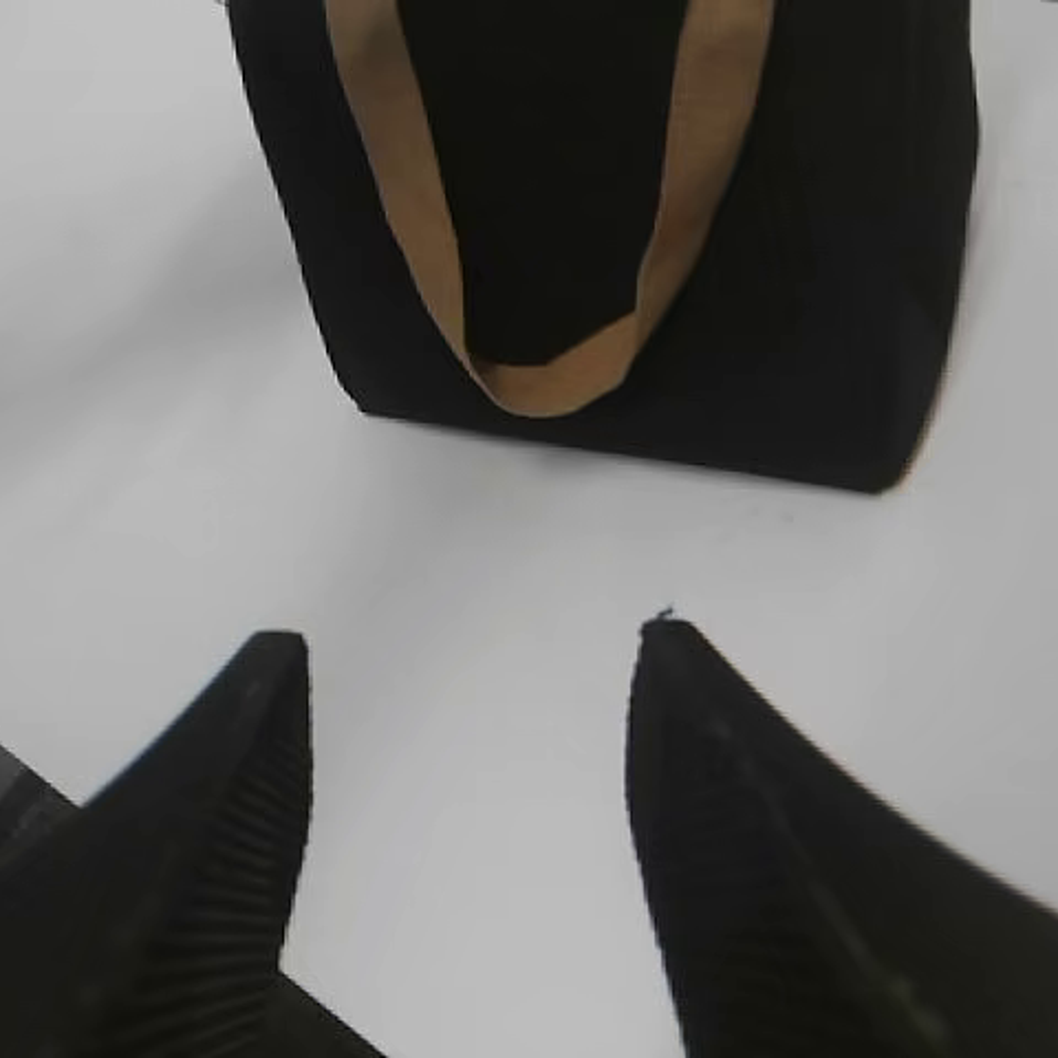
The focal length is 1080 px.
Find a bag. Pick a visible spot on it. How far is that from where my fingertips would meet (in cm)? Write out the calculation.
Where the fingertips would meet: at (470, 716), depth ≈ 12.1 cm
Bag: at (660, 230), depth ≈ 34.8 cm
Forward = object depth - fingertip depth = 34.8 - 12.1 = 22.7 cm
Right of the fingertips ≈ 5.9 cm
Down from the fingertips ≈ -10.9 cm
Straight-line distance = √(forward² + right² + down²) = √(22.7² + 5.9² + (-10.9)²) = 25.9 cm
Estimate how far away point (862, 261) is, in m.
0.345
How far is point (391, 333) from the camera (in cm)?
44.7
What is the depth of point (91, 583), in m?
0.496
